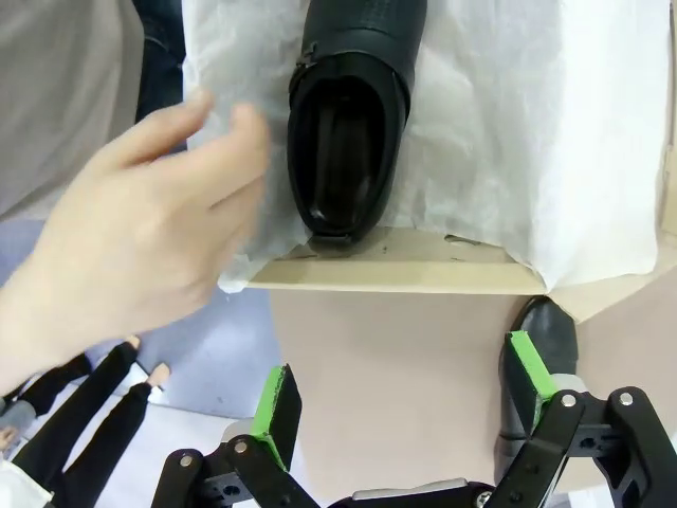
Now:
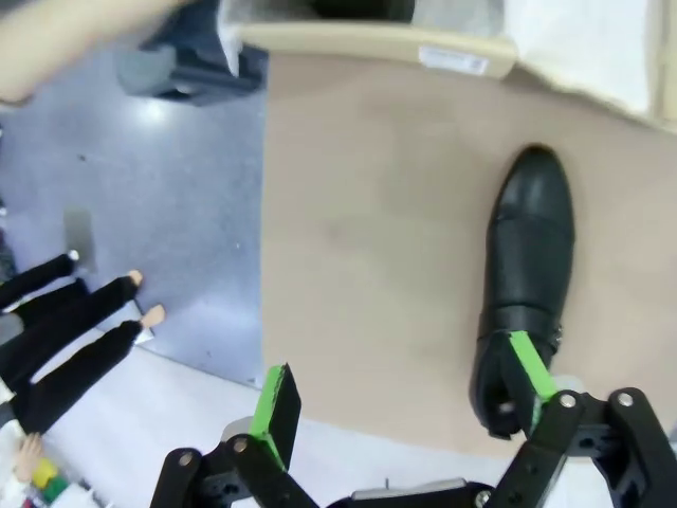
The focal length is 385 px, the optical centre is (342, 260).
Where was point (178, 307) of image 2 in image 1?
[183, 362]
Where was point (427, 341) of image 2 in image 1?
[452, 441]
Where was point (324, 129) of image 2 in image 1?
[332, 298]
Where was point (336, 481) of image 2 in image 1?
hidden
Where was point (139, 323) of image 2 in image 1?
[146, 384]
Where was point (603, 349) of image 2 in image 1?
hidden
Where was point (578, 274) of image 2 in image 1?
[578, 372]
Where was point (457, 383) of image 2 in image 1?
[481, 462]
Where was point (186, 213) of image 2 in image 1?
hidden
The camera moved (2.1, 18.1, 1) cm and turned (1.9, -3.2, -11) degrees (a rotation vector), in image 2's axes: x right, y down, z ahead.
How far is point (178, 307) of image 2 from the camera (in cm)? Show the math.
In image 1: (183, 362)
Lens distortion: too large to triangulate
Estimated depth ≈ 176.5 cm
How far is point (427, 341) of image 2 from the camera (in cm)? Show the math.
In image 1: (452, 441)
Lens distortion: too large to triangulate
Estimated depth ≈ 41.7 cm
